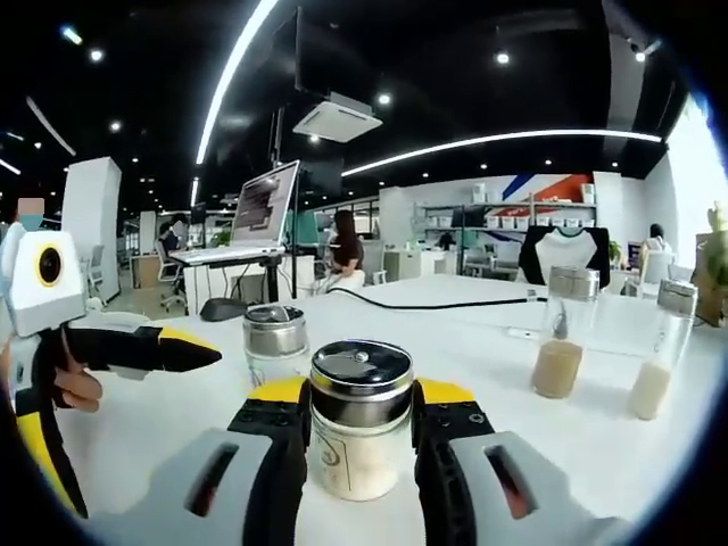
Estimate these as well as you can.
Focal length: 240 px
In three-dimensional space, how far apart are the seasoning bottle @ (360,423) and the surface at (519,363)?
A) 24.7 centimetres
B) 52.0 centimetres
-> A
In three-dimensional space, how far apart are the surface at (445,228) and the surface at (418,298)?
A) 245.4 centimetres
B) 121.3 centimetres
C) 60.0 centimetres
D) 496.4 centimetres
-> D
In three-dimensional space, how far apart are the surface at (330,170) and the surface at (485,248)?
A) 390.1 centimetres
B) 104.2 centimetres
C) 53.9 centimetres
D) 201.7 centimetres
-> A
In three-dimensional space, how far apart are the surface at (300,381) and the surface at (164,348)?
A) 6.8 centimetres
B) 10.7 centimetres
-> B
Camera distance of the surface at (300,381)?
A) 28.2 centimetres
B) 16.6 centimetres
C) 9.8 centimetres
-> C
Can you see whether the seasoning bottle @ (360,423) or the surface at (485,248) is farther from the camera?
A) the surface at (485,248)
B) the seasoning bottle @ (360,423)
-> A
